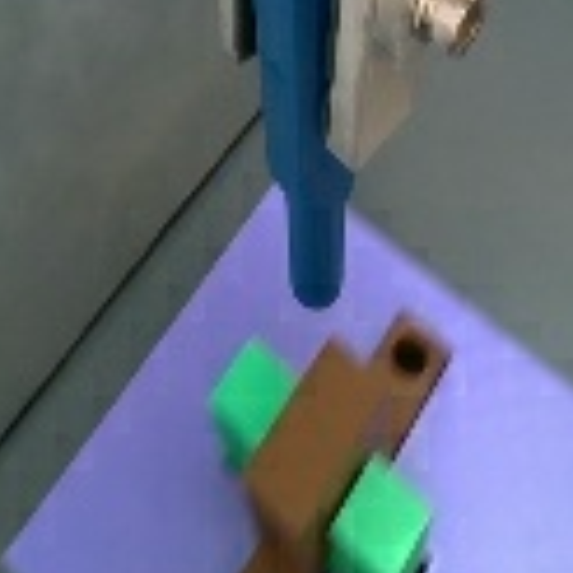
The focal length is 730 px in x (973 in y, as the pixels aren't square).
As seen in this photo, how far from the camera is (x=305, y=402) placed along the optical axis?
30.4cm

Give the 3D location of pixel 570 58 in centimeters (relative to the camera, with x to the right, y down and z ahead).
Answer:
(21.0, -12.7, 53.7)

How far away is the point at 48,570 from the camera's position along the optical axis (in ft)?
1.201

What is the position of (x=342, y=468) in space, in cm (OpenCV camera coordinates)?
(2.2, 5.4, 29.7)

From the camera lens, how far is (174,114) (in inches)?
19.59

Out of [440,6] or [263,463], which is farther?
[263,463]

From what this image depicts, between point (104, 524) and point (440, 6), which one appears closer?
point (440, 6)

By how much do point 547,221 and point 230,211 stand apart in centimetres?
21.3

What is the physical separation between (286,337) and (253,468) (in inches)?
4.56

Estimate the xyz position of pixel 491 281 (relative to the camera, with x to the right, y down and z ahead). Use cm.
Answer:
(13.1, -0.3, 47.1)

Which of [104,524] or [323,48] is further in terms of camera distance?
[104,524]

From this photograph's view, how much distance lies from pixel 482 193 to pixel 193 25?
0.712ft

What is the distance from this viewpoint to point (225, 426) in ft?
1.111

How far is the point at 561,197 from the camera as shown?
1.609 feet

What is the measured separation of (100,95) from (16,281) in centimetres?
10.4

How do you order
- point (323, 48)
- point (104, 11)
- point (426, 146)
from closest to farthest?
point (323, 48) < point (104, 11) < point (426, 146)

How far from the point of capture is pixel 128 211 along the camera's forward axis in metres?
0.485

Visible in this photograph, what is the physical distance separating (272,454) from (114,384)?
0.647ft

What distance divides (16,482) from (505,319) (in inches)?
12.18

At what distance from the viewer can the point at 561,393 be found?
38.1 cm

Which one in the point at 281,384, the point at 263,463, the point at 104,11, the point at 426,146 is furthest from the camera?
the point at 426,146

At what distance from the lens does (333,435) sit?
29.8 centimetres

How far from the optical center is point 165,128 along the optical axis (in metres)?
0.495
